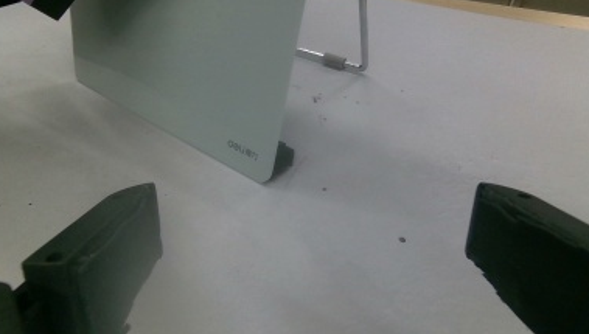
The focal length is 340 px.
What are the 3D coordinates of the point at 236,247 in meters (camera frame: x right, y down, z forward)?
(-0.027, 0.037, 0.155)

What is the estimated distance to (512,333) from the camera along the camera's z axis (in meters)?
0.125

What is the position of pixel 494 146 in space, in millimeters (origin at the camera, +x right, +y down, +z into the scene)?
(119, -12, 205)

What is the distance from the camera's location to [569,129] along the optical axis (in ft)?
0.711

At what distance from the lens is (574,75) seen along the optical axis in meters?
0.264

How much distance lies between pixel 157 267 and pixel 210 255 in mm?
24

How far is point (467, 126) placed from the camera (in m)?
0.220

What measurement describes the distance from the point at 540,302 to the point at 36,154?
25.9cm

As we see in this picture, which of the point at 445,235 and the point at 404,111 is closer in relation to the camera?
the point at 445,235

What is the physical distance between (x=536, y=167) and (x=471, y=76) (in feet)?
0.336

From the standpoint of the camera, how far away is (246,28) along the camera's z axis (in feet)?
0.538

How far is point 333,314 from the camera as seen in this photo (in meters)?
0.131

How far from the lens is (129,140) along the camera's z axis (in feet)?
0.712

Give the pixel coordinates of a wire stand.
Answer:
(333,61)

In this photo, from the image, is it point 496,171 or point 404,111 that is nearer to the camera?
point 496,171

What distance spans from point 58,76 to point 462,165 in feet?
1.059

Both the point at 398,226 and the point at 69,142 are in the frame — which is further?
the point at 69,142

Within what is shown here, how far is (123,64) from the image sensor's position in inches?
9.09
